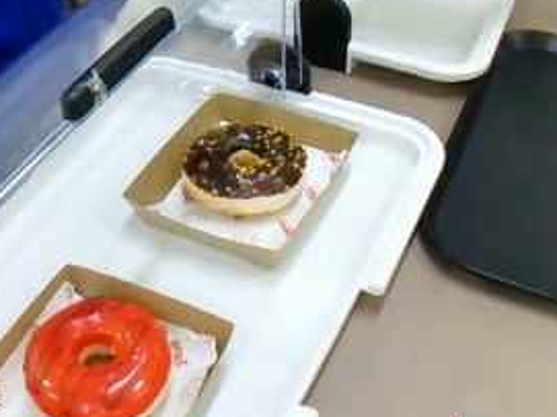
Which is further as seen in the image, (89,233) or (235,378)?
(89,233)

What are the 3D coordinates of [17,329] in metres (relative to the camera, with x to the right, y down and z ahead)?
(-0.171, 0.080, 0.467)

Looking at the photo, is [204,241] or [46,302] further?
[204,241]

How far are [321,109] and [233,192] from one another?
12.7 cm

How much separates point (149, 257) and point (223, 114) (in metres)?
0.151

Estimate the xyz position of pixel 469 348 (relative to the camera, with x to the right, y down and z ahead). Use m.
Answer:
(0.130, 0.092, 0.484)

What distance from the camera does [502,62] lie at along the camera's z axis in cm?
71.1

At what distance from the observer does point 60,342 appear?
442 millimetres

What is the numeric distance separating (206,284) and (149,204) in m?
0.082

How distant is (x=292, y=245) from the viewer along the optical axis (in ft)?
1.717

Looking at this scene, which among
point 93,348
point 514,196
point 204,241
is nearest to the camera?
point 93,348

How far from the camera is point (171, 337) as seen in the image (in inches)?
18.35

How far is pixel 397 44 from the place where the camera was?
72.0cm

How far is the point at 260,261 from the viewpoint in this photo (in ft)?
1.707

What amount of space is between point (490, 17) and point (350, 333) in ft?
1.321

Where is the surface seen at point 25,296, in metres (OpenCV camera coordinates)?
(-0.179, 0.063, 0.505)

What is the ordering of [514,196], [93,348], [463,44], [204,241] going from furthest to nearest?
[463,44] → [514,196] → [204,241] → [93,348]

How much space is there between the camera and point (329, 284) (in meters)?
0.515

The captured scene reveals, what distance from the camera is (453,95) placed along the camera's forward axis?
2.212ft

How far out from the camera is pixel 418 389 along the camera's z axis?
46.4 centimetres

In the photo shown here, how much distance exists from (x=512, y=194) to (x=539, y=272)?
0.266 ft

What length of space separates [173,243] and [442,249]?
7.73 inches

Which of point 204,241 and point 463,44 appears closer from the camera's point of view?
point 204,241
